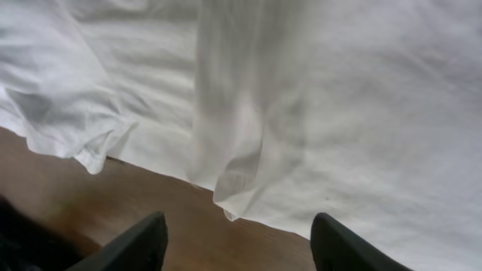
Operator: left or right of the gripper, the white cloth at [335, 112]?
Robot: To grasp the white cloth at [335, 112], the jaws have to slide right.
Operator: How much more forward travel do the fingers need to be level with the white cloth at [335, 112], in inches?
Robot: The along-axis distance from the fingertips to the white cloth at [335, 112] works out to 3.0 inches.
